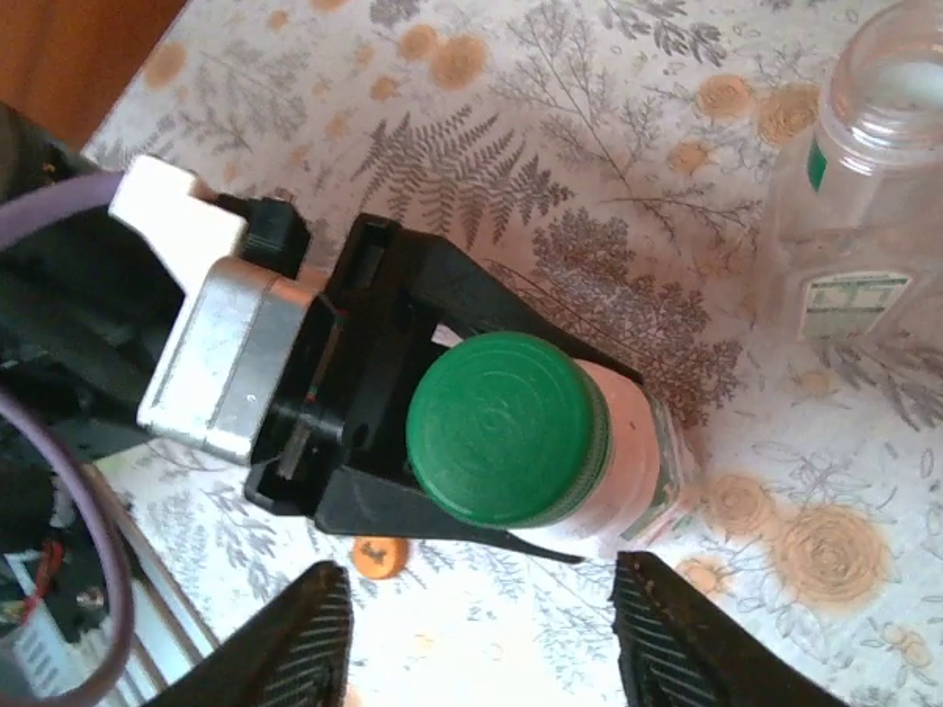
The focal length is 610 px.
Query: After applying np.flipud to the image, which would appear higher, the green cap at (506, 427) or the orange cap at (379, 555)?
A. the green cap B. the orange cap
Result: B
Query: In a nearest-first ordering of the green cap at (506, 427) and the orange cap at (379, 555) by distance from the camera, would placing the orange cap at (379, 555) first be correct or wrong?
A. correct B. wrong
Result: B
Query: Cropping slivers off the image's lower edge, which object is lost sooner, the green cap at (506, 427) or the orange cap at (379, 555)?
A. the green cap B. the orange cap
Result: B
